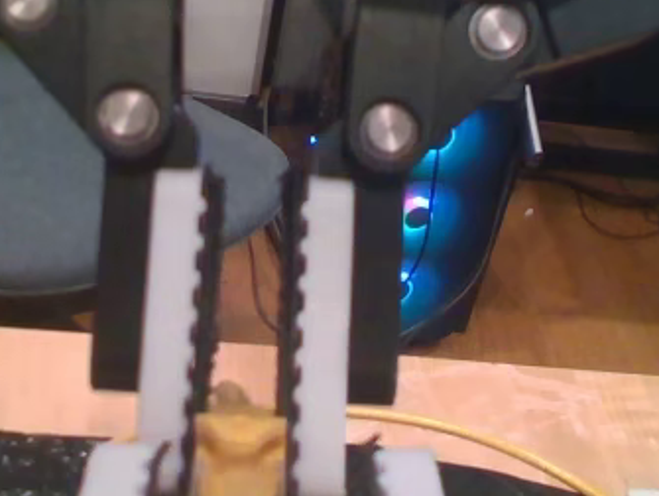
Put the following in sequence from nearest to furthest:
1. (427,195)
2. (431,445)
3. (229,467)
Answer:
(229,467), (431,445), (427,195)

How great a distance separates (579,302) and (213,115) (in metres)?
0.97

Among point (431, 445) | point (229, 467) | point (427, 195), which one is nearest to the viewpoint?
point (229, 467)

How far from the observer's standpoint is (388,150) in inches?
6.20

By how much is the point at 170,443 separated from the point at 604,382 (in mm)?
682

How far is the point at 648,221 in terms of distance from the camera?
255.0 centimetres

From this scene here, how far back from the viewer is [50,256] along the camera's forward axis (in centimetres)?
123.8

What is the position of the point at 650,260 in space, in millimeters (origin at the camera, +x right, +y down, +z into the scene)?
(638, 24, 2427)

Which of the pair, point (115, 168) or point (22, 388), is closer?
point (115, 168)

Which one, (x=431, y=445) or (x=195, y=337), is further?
(x=431, y=445)

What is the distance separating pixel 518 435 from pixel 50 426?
279 mm

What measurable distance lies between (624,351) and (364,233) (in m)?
2.07

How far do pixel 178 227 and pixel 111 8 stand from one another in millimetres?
29

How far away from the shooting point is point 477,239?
72.92 inches

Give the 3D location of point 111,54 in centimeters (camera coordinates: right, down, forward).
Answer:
(-2.8, -2.5, 15.3)

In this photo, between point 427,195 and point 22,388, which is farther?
point 427,195

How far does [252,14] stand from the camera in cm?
215.0

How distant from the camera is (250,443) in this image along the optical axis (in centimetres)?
14.8

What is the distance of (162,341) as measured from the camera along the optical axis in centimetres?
15.6

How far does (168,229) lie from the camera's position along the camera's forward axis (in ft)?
0.52

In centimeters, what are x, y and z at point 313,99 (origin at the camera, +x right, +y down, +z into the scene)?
(-2.9, -27.4, 220.3)

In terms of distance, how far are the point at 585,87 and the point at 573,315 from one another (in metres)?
0.57

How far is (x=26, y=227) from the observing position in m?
1.26
